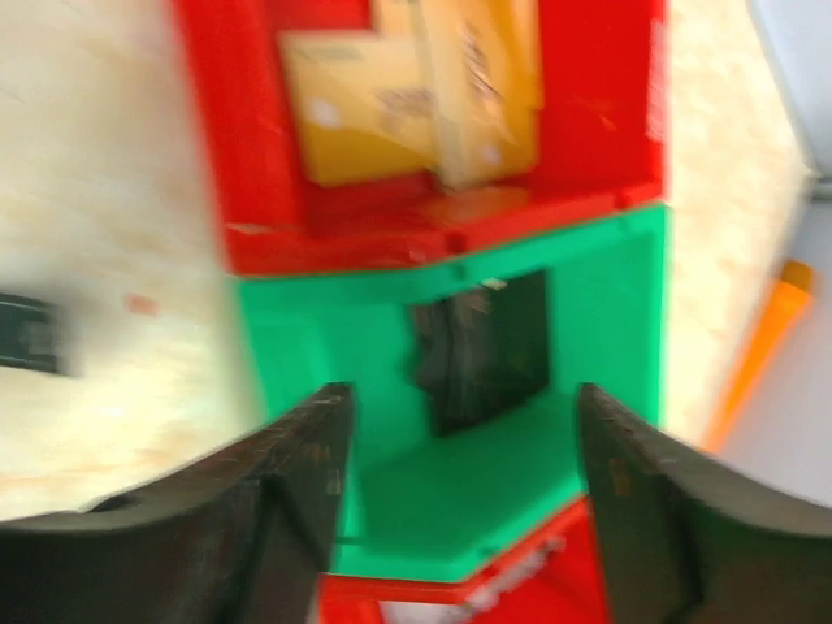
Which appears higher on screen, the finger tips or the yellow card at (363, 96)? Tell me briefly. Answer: In the image, the yellow card at (363, 96) appears higher than the finger tips.
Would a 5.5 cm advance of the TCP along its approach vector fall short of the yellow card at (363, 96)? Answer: yes
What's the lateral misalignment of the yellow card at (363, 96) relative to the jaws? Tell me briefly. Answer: About 4.1 cm to the left.
